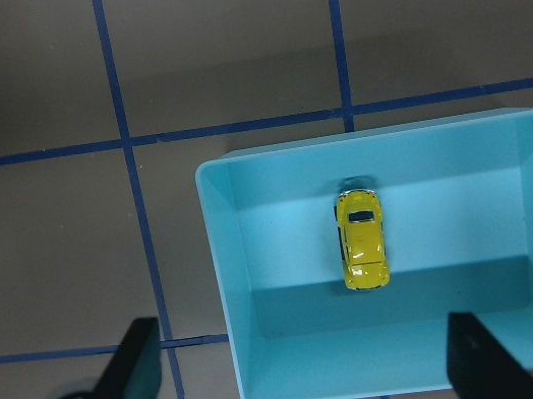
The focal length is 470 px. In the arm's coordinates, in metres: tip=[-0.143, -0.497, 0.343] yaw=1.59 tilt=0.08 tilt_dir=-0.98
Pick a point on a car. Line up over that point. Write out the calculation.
Car: at (357, 210)
Where the gripper would land: (299, 166)
Error right in the picture ≈ 0.057 m
Error up in the picture ≈ -0.039 m
Picture right, in the arm's axes = (cos(yaw), sin(yaw)) = (cos(1.59), sin(1.59)) = (-0.019, 1.000)
Picture up, in the arm's axes = (-sin(yaw), cos(yaw)) = (-1.000, -0.019)
Move = error right × picture right + error up × picture up = 0.057 × (-0.019, 1.000) + (-0.039) × (-1.000, -0.019) = (0.038, 0.058) m
New position = tip + move = (-0.143, -0.497) + (0.038, 0.058) = (-0.105, -0.439) m
Distance to move = √(0.038² + 0.058²) = 0.069 m
Lined up already (within 0.02 m)? 0.069 ≥ 0.02, so no
